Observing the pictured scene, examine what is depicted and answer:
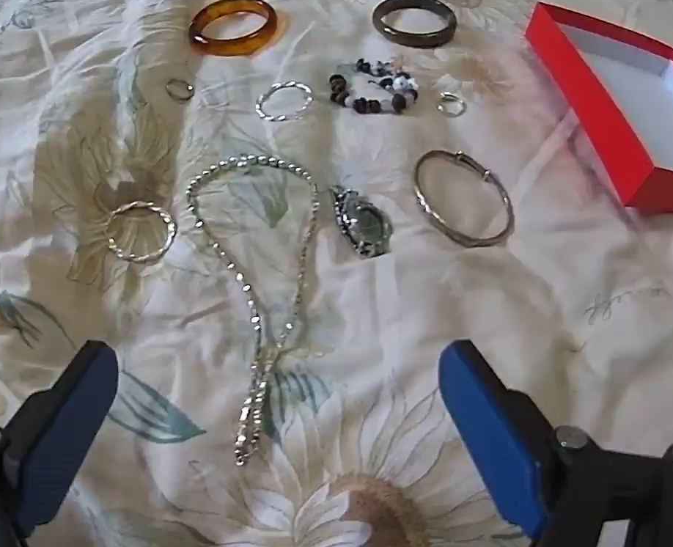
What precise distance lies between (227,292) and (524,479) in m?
0.166

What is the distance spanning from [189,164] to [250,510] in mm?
195

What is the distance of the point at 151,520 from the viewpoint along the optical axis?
0.462 feet

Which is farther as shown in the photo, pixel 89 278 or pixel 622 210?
pixel 622 210

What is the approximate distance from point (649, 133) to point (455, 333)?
0.291 metres

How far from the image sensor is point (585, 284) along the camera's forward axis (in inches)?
8.99

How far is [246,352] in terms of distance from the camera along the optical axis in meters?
0.194

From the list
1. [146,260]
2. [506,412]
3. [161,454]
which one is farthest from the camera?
[146,260]

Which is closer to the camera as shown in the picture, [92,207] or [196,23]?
[92,207]

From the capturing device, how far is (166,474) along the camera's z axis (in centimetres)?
15.7

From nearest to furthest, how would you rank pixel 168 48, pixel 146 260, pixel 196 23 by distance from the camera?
pixel 146 260 < pixel 168 48 < pixel 196 23

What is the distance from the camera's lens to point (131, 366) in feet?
0.599

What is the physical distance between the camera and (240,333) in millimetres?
199

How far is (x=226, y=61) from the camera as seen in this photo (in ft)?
1.035

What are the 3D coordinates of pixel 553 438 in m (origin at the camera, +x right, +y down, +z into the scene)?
(0.044, 0.034, 0.079)

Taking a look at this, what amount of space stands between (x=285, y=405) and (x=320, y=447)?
2.3 cm

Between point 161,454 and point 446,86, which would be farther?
point 446,86

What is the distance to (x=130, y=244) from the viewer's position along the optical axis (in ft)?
0.734

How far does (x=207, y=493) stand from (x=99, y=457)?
44mm

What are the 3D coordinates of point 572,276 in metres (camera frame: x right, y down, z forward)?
(0.135, 0.005, 0.232)

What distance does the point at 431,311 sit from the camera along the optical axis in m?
0.200

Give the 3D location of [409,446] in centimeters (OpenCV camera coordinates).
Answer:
(2.9, 6.6, 16.1)

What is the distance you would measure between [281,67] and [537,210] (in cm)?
20.8
